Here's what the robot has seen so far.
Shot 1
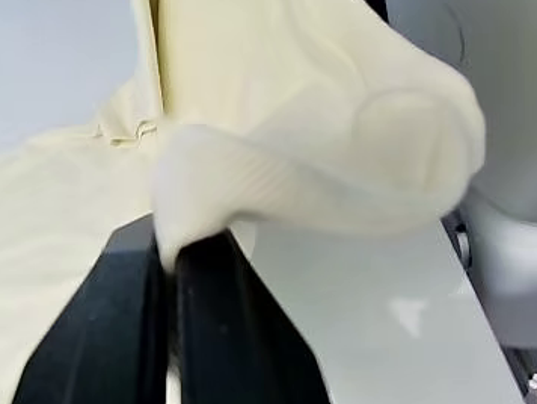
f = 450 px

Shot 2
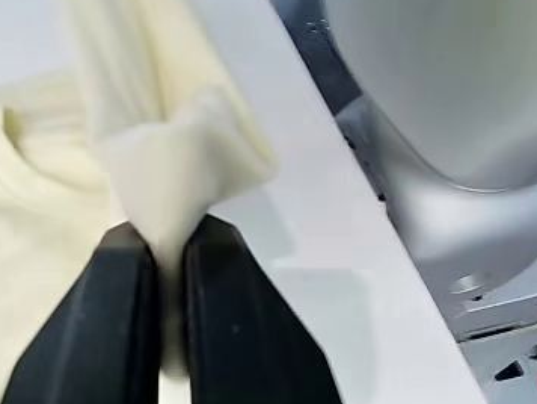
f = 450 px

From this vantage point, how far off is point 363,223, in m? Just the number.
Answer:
0.217
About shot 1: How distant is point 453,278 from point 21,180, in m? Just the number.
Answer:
0.312
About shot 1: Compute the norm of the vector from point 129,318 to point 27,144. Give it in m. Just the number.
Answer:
0.378
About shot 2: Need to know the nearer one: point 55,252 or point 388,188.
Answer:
point 55,252
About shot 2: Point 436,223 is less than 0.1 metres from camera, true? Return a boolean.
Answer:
false
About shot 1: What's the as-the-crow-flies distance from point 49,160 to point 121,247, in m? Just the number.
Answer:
0.326
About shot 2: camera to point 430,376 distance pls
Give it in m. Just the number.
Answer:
0.173
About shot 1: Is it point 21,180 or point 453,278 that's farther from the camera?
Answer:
point 21,180
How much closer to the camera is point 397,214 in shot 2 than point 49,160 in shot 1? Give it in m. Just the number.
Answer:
0.107
